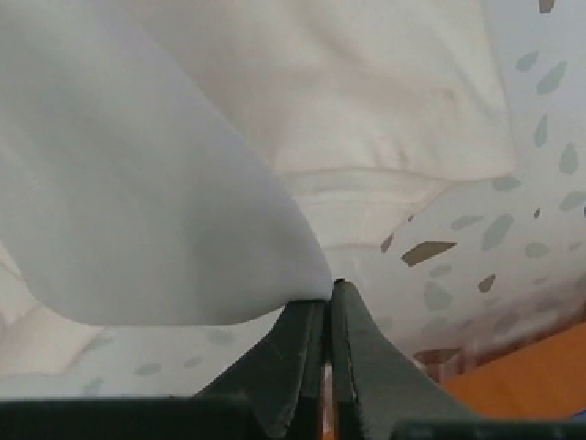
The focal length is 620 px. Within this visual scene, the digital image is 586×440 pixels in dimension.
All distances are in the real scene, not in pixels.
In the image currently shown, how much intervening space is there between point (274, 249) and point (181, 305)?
3.6cm

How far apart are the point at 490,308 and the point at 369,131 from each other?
0.447 feet

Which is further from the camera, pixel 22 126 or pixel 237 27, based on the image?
pixel 237 27

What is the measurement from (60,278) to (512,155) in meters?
0.166

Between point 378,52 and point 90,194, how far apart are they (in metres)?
0.112

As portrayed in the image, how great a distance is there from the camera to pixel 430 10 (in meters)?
0.214

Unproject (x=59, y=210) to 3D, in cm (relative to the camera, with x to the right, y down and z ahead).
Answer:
(-6.6, -0.3, 17.9)

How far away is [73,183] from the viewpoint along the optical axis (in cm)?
17.3

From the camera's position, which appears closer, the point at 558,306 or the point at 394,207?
the point at 394,207

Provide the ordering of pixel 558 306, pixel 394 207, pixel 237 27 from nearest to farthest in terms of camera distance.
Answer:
pixel 237 27 < pixel 394 207 < pixel 558 306

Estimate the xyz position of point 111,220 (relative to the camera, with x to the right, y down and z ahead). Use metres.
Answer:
(-0.049, 0.000, 0.172)

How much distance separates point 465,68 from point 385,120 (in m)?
0.035

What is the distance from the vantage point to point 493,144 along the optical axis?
22.8 cm

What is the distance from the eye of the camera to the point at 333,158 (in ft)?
0.798

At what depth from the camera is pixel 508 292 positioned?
1.038ft

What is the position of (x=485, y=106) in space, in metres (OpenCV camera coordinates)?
(0.072, -0.042, 0.225)

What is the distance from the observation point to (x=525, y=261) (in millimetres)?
306

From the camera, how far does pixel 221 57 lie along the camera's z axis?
0.212 metres

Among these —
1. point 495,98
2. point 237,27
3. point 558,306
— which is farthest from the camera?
point 558,306

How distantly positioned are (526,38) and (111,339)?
0.692 ft

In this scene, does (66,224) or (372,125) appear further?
(372,125)

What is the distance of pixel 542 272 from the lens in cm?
31.4

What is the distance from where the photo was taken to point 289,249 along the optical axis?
0.491 ft
